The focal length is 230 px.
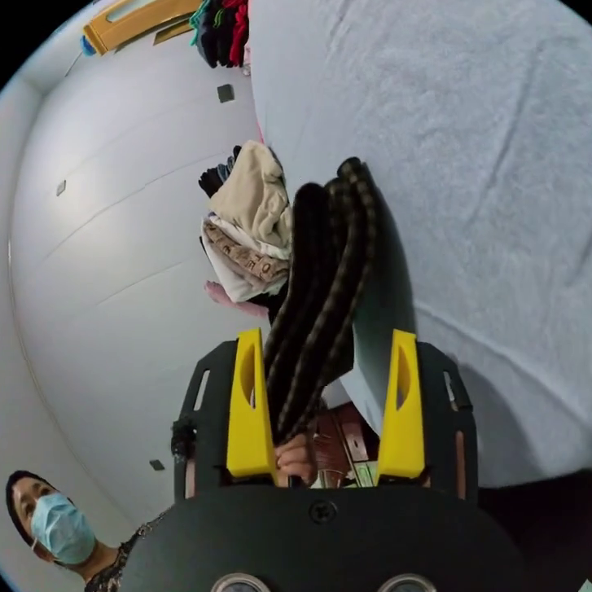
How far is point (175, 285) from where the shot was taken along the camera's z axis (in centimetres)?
126.2

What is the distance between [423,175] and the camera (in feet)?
0.493

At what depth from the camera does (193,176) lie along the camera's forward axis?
1218 mm

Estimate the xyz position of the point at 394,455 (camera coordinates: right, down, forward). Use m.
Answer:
(0.029, 0.048, 0.053)

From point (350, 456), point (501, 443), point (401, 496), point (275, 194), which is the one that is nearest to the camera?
point (401, 496)

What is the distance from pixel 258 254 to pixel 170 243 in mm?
759

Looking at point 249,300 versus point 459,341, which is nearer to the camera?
point 459,341

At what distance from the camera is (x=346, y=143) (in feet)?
0.836

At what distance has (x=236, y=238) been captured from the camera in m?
0.833

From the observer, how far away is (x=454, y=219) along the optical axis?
0.440ft

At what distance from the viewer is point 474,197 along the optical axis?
11.1 cm

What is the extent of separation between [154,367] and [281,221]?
1.219 meters

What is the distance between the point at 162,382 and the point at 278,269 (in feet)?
3.761

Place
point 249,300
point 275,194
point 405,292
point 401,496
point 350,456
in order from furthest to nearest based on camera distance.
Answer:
point 350,456 > point 249,300 > point 275,194 > point 405,292 > point 401,496

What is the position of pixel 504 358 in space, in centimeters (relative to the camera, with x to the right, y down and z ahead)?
(14.2, 3.6, 10.8)

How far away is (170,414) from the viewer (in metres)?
1.310

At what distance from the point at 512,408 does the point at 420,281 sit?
13.8 cm

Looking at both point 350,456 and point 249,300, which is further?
point 350,456

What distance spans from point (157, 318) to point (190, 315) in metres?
0.224

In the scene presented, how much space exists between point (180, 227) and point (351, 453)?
1751 mm

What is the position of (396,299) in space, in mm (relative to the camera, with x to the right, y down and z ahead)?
(118, 1, 250)

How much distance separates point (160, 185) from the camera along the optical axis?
1.190m
